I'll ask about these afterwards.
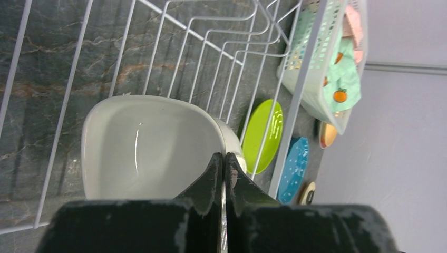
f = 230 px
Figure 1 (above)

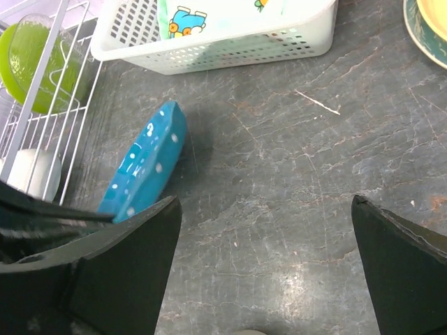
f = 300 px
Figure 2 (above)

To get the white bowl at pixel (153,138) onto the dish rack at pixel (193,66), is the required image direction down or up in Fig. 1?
up

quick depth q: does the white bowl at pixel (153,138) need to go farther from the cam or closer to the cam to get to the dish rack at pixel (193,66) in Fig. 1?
farther

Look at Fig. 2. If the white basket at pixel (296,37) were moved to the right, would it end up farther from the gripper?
yes

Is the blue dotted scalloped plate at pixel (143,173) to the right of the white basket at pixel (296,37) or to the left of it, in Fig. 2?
left

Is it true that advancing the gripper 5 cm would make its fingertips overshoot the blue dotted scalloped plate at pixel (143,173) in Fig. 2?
no

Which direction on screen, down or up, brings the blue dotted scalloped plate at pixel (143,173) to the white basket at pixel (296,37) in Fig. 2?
up

